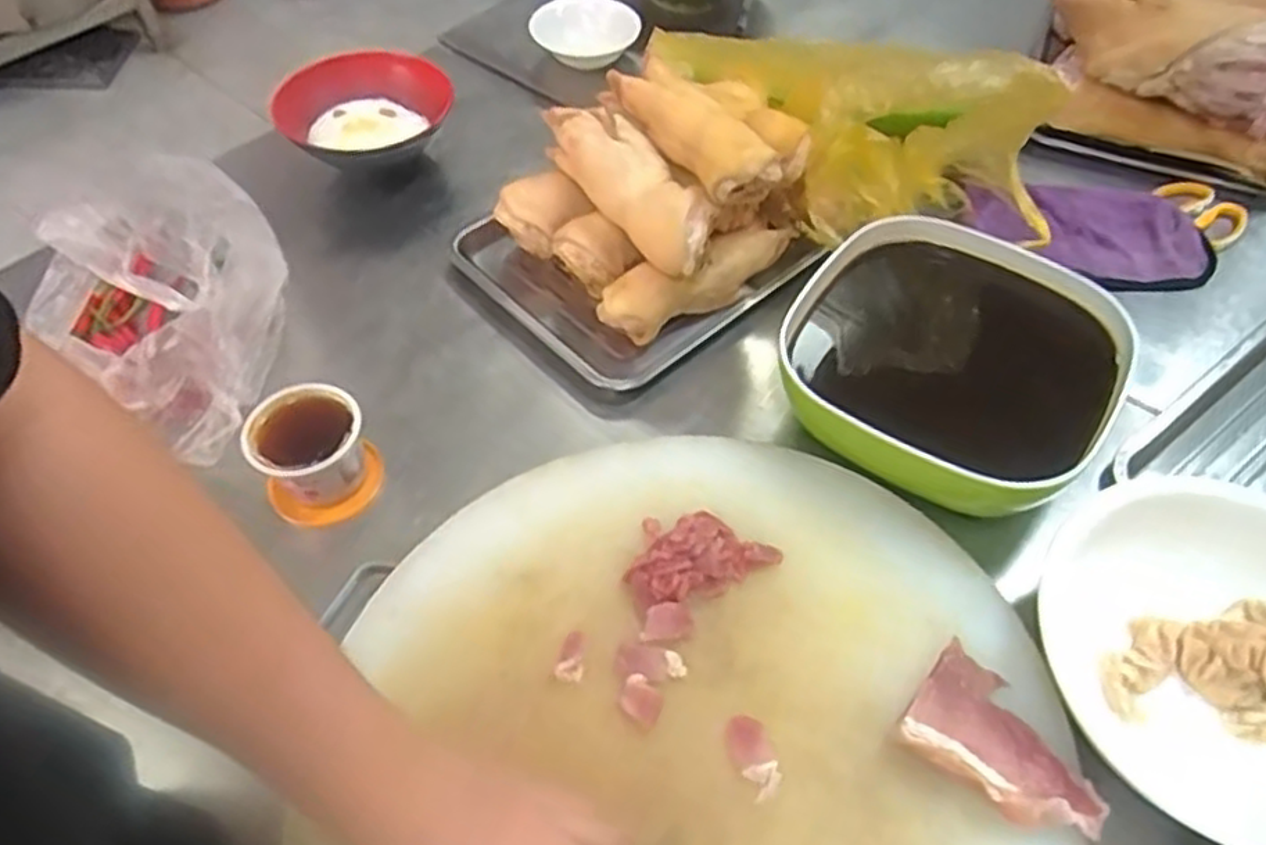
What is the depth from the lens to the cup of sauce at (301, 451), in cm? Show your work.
Opposite edges: (239, 442), (361, 442)
True size parallel to the image plane ≈ 9.1 cm
Size in the image = 361 - 239 = 122 px
Focal length ≈ 890 px
Depth = focal length × true size / size in the image = 890 × 9.1 / 122 = 66.4 cm
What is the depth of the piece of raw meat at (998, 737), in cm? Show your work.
Opposite edges: (921, 684), (1106, 818)
True size parallel to the image plane ≈ 13.7 cm
Size in the image = √((1106 - 921)² + (818 - 684)²) = 228 px
Depth = focal length × true size / size in the image = 890 × 13.7 / 228 = 53.5 cm
